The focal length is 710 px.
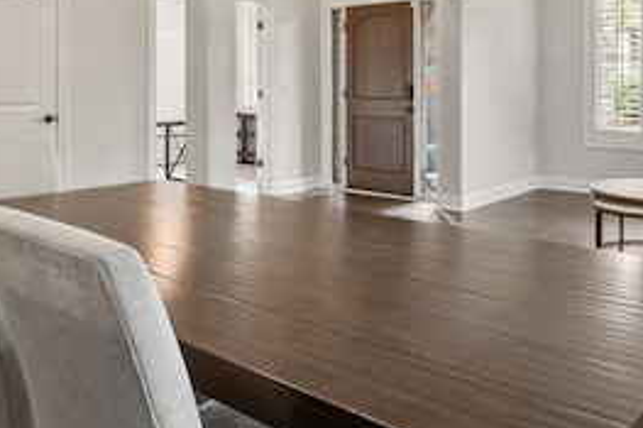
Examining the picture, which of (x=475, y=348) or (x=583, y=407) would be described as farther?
(x=475, y=348)

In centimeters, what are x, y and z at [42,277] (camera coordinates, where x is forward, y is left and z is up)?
(110, 40, -8)

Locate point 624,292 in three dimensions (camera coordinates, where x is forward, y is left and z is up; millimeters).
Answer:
(1538, -657, -161)

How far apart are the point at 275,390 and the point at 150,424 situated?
0.64 feet

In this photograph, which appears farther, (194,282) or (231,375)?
(194,282)

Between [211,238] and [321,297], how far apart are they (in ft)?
2.07

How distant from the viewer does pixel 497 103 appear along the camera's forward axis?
6.68m

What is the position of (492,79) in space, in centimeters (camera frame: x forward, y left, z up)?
(655, -164, 129)

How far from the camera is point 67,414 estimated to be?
1.21 m

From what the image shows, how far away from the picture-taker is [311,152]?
7.59 meters

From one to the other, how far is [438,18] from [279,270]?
16.4 feet

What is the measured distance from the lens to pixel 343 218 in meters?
2.34

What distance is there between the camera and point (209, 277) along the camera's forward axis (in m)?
1.71

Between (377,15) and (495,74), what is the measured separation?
1389 mm

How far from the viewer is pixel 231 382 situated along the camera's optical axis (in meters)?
1.25

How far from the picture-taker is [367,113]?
7325 millimetres

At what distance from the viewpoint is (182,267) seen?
1.79 meters

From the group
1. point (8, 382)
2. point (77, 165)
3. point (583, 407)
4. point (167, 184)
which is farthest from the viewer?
point (77, 165)

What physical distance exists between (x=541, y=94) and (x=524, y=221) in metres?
2.11

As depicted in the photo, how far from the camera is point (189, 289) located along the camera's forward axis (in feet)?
5.31

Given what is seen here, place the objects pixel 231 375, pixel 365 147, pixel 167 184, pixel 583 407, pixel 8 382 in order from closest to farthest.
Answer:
pixel 583 407, pixel 231 375, pixel 8 382, pixel 167 184, pixel 365 147

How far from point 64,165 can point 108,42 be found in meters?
1.02
